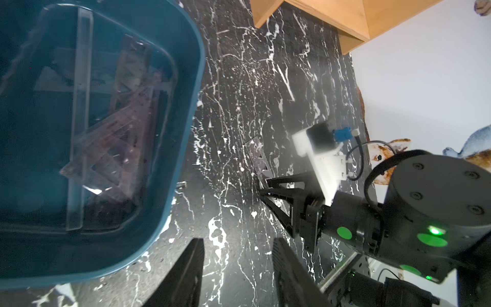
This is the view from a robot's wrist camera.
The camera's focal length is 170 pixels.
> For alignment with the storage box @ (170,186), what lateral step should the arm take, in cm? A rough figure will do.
6cm left.
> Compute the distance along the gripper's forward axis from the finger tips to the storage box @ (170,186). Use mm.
Still 65mm.
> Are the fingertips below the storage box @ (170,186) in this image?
Yes.
